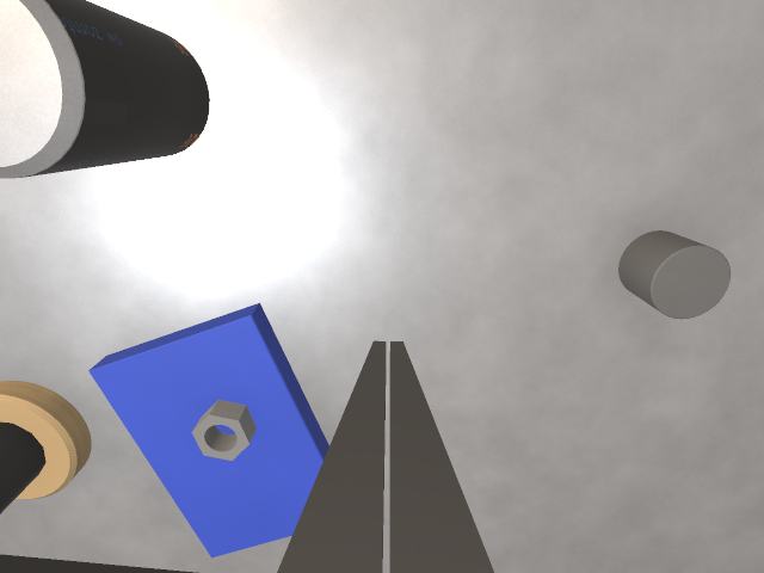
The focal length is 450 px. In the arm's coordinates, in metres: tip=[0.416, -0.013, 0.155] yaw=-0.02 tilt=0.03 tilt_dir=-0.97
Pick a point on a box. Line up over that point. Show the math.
Box: at (177, 400)
Where the gripper would land: (384, 227)
Error right in the picture ≈ -0.136 m
Error up in the picture ≈ -0.112 m
Picture right, in the arm's axes = (cos(yaw), sin(yaw)) = (cos(-0.02), sin(-0.02)) = (1.000, -0.020)
Picture up, in the arm's axes = (-sin(yaw), cos(yaw)) = (0.020, 1.000)
Move = error right × picture right + error up × picture up = -0.136 × (1.000, -0.020) + (-0.112) × (0.020, 1.000) = (-0.138, -0.109) m
Goal = tip + move = (0.416, -0.013) + (-0.138, -0.109) = (0.278, -0.122) m
Distance to move = √((-0.138)² + (-0.109)²) = 0.176 m
Lined up before moving (within 0.02 m)? 0.176 ≥ 0.02, so no
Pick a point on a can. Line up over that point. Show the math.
Can: at (91, 88)
Where the gripper would land: (384, 227)
Error right in the picture ≈ -0.098 m
Error up in the picture ≈ 0.071 m
Picture right, in the arm's axes = (cos(yaw), sin(yaw)) = (cos(-0.02), sin(-0.02)) = (1.000, -0.020)
Picture up, in the arm's axes = (-sin(yaw), cos(yaw)) = (0.020, 1.000)
Move = error right × picture right + error up × picture up = -0.098 × (1.000, -0.020) + 0.071 × (0.020, 1.000) = (-0.097, 0.073) m
Goal = tip + move = (0.416, -0.013) + (-0.097, 0.073) = (0.319, 0.060) m
Distance to move = √((-0.097)² + 0.073²) = 0.121 m
Lined up before moving (within 0.02 m)? 0.121 ≥ 0.02, so no
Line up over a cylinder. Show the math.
Cylinder: at (675, 273)
Where the gripper would land: (384, 227)
Error right in the picture ≈ 0.161 m
Error up in the picture ≈ -0.017 m
Picture right, in the arm's axes = (cos(yaw), sin(yaw)) = (cos(-0.02), sin(-0.02)) = (1.000, -0.020)
Picture up, in the arm's axes = (-sin(yaw), cos(yaw)) = (0.020, 1.000)
Move = error right × picture right + error up × picture up = 0.161 × (1.000, -0.020) + (-0.017) × (0.020, 1.000) = (0.161, -0.020) m
Goal = tip + move = (0.416, -0.013) + (0.161, -0.020) = (0.577, -0.033) m
Distance to move = √(0.161² + (-0.020)²) = 0.162 m
Lined up before moving (within 0.02 m)? 0.162 ≥ 0.02, so no
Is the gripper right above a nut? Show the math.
Nut: at (220, 439)
Where the gripper would land: (384, 227)
Error right in the picture ≈ -0.108 m
Error up in the picture ≈ -0.137 m
Picture right, in the arm's axes = (cos(yaw), sin(yaw)) = (cos(-0.02), sin(-0.02)) = (1.000, -0.020)
Picture up, in the arm's axes = (-sin(yaw), cos(yaw)) = (0.020, 1.000)
Move = error right × picture right + error up × picture up = -0.108 × (1.000, -0.020) + (-0.137) × (0.020, 1.000) = (-0.111, -0.135) m
Goal = tip + move = (0.416, -0.013) + (-0.111, -0.135) = (0.305, -0.148) m
Distance to move = √((-0.111)² + (-0.135)²) = 0.175 m
Lined up (within 0.02 m)? 0.175 ≥ 0.02, so no
